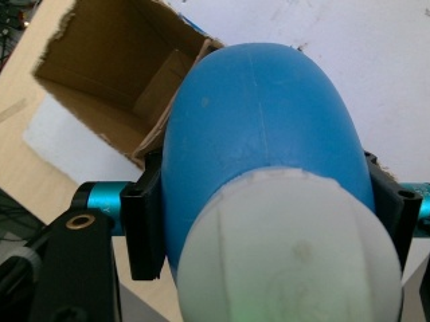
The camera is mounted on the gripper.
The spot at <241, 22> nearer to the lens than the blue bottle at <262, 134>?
No
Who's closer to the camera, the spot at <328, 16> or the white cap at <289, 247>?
The white cap at <289, 247>
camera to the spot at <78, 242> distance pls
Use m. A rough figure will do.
0.07 m
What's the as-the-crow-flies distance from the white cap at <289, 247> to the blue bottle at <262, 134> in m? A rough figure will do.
0.03 m
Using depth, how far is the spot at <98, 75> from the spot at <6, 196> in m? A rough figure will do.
1.12 m
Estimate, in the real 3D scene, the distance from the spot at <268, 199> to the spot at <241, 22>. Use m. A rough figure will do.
0.34 m
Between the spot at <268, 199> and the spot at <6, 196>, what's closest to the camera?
The spot at <268, 199>
